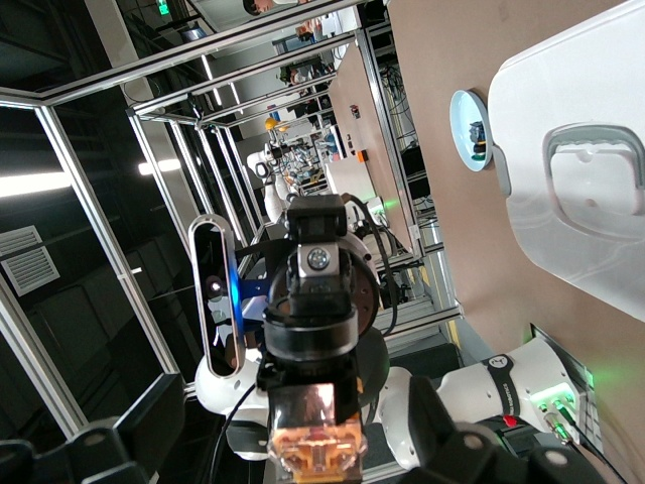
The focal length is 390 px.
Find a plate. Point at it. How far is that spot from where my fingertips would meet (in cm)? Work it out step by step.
Where the fingertips would meet: pixel (299, 385), depth ≈ 16.4 cm
Plate: pixel (469, 111), depth ≈ 84.6 cm
Forward = object depth - fingertip depth = 84.6 - 16.4 = 68.2 cm
Right of the fingertips ≈ 32.5 cm
Down from the fingertips ≈ -34.8 cm
Distance = sqrt(forward^2 + right^2 + down^2) = sqrt(68.2^2 + 32.5^2 + (-34.8)^2) = 83.2 cm
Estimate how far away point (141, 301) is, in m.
1.44
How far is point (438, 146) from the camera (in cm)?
116.5
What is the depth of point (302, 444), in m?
0.24
